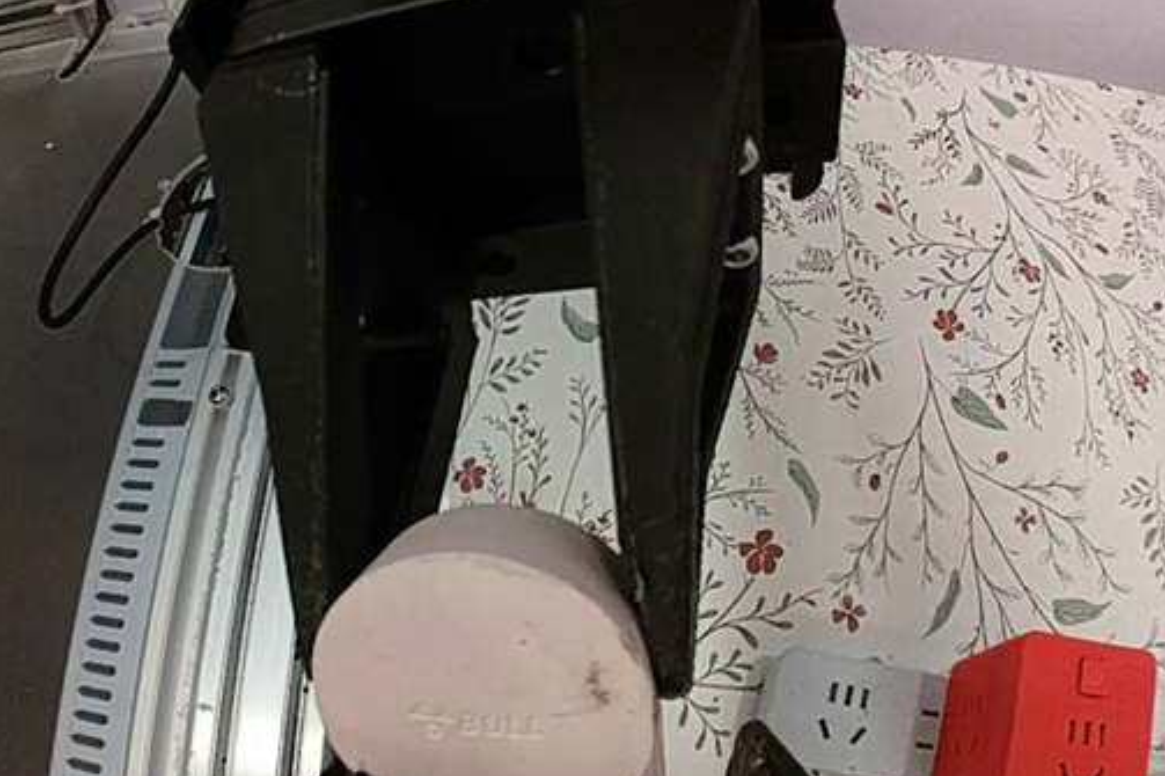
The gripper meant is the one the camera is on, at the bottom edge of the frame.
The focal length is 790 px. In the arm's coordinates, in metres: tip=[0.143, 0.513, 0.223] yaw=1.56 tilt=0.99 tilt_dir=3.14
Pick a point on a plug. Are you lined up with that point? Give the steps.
Plug: at (480, 663)
Spot straight below the gripper: (556, 763)
Gap right in the picture ≈ -0.007 m
Gap up in the picture ≈ 0.008 m
Picture right, in the arm's axes = (cos(yaw), sin(yaw)) = (cos(1.56), sin(1.56)) = (0.011, 1.000)
Picture up, in the arm's axes = (-sin(yaw), cos(yaw)) = (-1.000, 0.011)
Move = gap right × picture right + gap up × picture up = -0.007 × (0.011, 1.000) + 0.008 × (-1.000, 0.011) = (-0.008, -0.007) m
New position = tip + move = (0.143, 0.513) + (-0.008, -0.007) = (0.135, 0.506) m
Distance to move = √((-0.008)² + (-0.007)²) = 0.011 m
Lined up (within 0.02 m)? 0.011 < 0.02, so yes
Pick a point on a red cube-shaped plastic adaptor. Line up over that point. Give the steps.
Red cube-shaped plastic adaptor: at (1045, 730)
Spot straight below the gripper: (556, 763)
Gap right in the picture ≈ 0.152 m
Gap up in the picture ≈ -0.002 m
Picture right, in the arm's axes = (cos(yaw), sin(yaw)) = (cos(1.56), sin(1.56)) = (0.011, 1.000)
Picture up, in the arm's axes = (-sin(yaw), cos(yaw)) = (-1.000, 0.011)
Move = gap right × picture right + gap up × picture up = 0.152 × (0.011, 1.000) + (-0.002) × (-1.000, 0.011) = (0.004, 0.152) m
New position = tip + move = (0.143, 0.513) + (0.004, 0.152) = (0.147, 0.665) m
Distance to move = √(0.004² + 0.152²) = 0.152 m
Lined up before the move (within 0.02 m)? 0.152 ≥ 0.02, so no
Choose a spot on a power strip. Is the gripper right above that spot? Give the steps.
Power strip: at (855, 719)
Spot straight below the gripper: (556, 763)
Gap right in the picture ≈ 0.109 m
Gap up in the picture ≈ 0.016 m
Picture right, in the arm's axes = (cos(yaw), sin(yaw)) = (cos(1.56), sin(1.56)) = (0.011, 1.000)
Picture up, in the arm's axes = (-sin(yaw), cos(yaw)) = (-1.000, 0.011)
Move = gap right × picture right + gap up × picture up = 0.109 × (0.011, 1.000) + 0.016 × (-1.000, 0.011) = (-0.015, 0.109) m
New position = tip + move = (0.143, 0.513) + (-0.015, 0.109) = (0.128, 0.622) m
Distance to move = √((-0.015)² + 0.109²) = 0.110 m
Lined up (within 0.02 m)? 0.110 ≥ 0.02, so no
